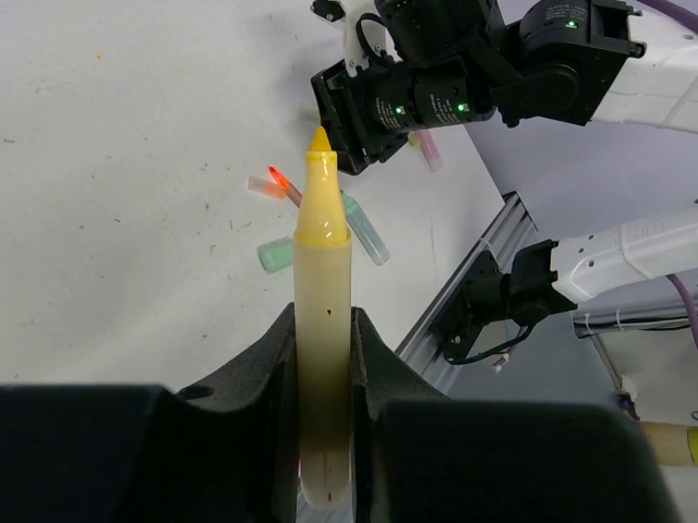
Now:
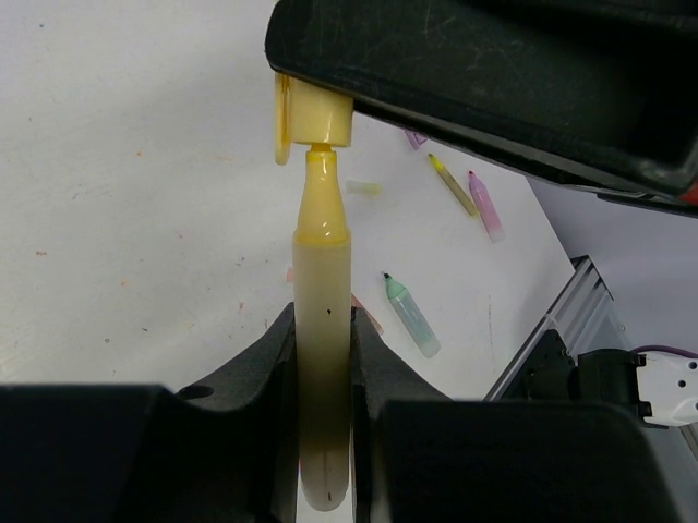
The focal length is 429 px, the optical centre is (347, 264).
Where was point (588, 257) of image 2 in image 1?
[515, 193]
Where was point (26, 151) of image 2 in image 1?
out of view
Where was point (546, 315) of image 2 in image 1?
[481, 239]
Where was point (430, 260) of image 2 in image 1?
[377, 181]
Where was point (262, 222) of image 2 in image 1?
[222, 133]
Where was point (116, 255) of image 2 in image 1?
[85, 149]
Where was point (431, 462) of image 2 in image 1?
on the gripper
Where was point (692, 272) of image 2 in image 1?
[599, 198]
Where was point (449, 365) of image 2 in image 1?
[398, 274]
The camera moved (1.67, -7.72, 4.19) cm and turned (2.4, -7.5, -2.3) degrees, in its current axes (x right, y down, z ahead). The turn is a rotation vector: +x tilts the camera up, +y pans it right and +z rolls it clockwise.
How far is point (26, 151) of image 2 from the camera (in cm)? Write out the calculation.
Match in image 1: out of view, so can't triangulate
Estimated depth ≈ 30.4 cm
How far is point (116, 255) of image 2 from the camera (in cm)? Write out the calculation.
Match in image 1: (85, 149)
Lens distortion: small
With the camera's turn undone = (85, 149) rotated by (-2.4, 7.5, 2.3) degrees = (163, 166)
Disparity in y = 166 - 255 = -89 px
Pixels from centre = 166 - 264 = -98 px
Depth = (focal length × move down - pixels from centre × move ahead) / disparity = (429 × (-7.72) - (-98) × 4.19) / (-89) = (-3311.88 - (-410.62)) / (-89) = -2901.26 / (-89) = 32.6 cm
